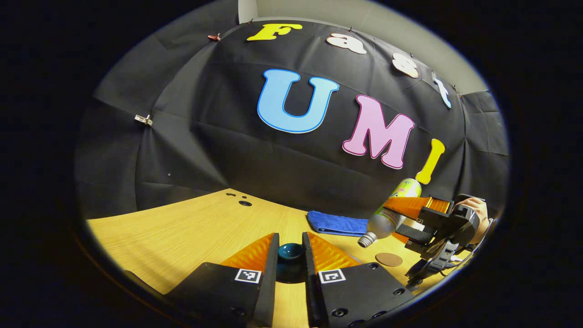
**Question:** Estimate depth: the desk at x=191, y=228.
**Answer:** 23.2 cm

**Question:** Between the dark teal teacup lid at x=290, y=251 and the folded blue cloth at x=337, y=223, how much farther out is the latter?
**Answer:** 38.1 cm

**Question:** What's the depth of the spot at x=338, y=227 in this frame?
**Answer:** 45.5 cm

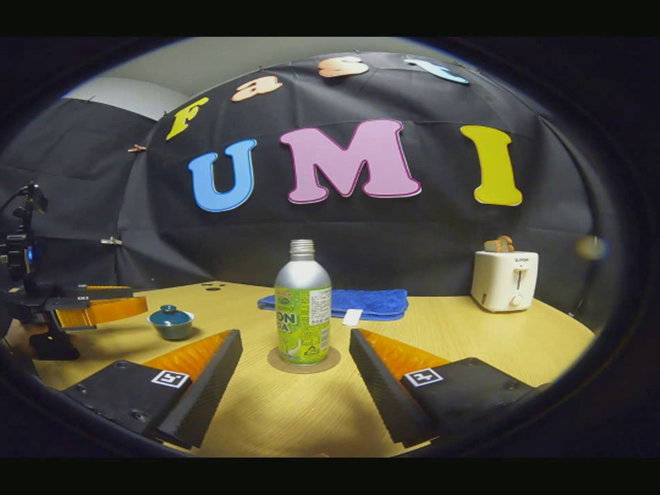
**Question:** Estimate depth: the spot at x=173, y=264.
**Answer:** 72.6 cm

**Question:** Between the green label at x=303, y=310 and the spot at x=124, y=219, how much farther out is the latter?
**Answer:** 40.5 cm

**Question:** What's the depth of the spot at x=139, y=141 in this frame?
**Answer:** 64.2 cm

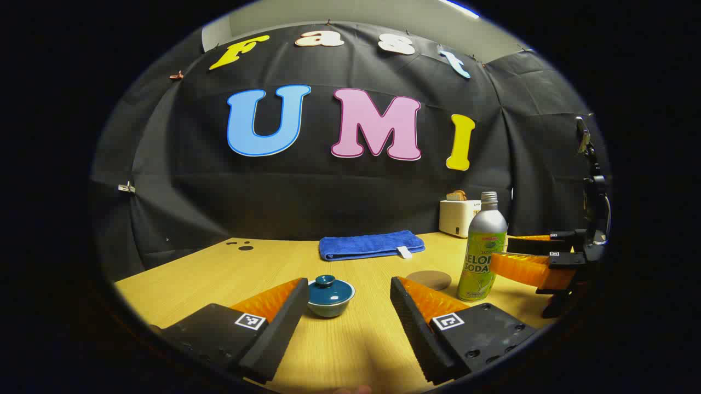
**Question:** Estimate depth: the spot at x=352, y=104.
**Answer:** 58.3 cm

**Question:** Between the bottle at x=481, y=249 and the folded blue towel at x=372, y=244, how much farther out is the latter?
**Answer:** 32.8 cm

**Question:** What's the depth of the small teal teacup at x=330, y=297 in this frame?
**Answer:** 18.8 cm

